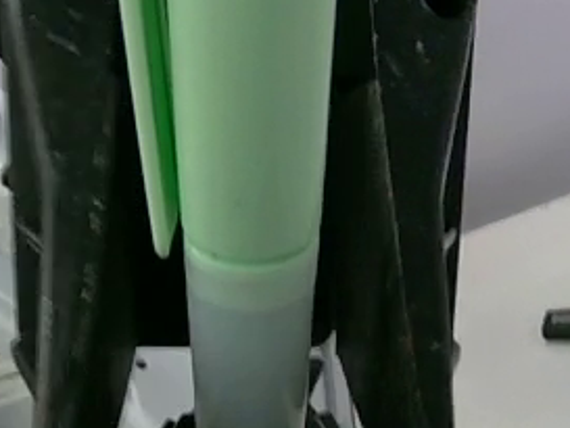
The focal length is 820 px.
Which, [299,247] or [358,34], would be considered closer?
[299,247]

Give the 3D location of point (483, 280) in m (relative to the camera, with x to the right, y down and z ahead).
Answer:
(0.154, 0.053, 0.638)

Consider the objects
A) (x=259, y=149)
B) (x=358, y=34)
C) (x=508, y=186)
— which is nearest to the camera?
(x=259, y=149)

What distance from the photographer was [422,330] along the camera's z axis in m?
0.089

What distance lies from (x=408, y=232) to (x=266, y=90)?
3.1cm

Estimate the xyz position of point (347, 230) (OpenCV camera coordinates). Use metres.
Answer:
(0.008, 0.002, 0.099)

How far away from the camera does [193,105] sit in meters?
0.074

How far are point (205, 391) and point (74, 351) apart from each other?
16mm

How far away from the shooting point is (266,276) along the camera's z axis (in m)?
0.081

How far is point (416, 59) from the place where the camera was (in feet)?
0.385

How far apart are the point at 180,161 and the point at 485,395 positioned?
50.9 centimetres

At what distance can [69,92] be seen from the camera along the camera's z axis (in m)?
0.095

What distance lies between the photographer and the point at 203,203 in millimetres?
79

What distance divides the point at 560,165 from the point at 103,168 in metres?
0.689

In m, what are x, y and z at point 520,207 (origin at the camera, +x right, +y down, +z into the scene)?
(0.214, -0.004, 0.753)

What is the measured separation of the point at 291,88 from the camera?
0.073 m

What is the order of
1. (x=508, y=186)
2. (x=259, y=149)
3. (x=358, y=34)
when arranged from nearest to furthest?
(x=259, y=149) → (x=358, y=34) → (x=508, y=186)

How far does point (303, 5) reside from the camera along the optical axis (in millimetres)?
70

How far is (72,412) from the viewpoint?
8.2cm

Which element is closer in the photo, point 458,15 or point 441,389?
point 441,389

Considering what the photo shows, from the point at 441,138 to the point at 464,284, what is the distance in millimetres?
554
